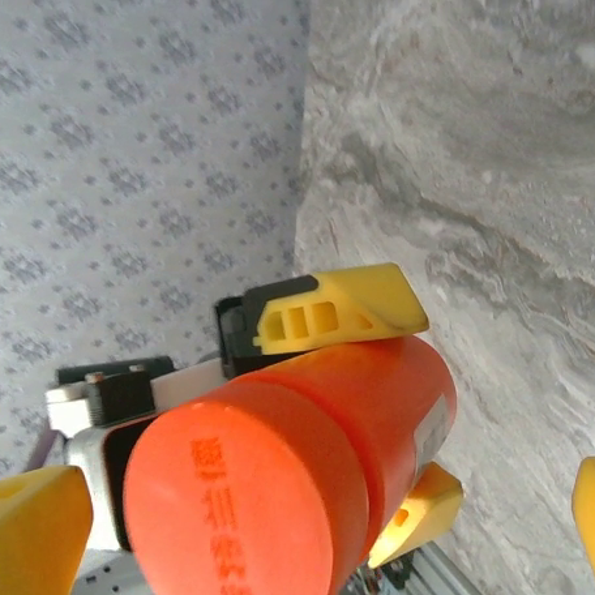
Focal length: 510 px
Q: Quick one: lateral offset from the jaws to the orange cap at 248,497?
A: Left: 0.6in.
